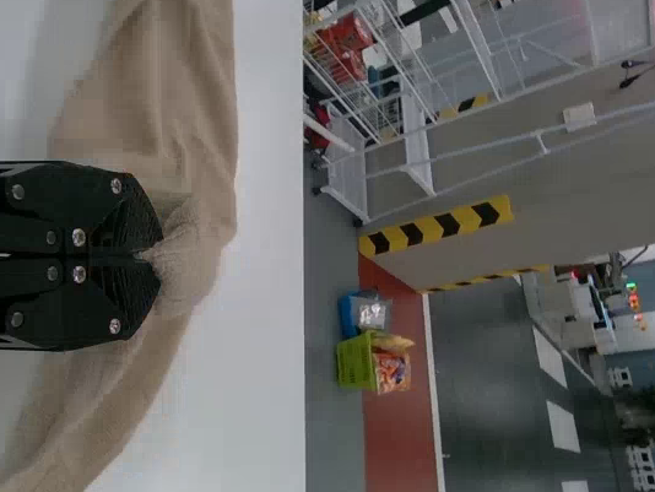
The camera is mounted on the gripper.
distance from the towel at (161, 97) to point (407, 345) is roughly one hundred eighty-six centimetres
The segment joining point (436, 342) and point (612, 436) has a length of one thousand four centimetres.
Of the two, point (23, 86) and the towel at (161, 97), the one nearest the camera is point (23, 86).
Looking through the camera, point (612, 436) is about one thousand sixty-nine centimetres away.
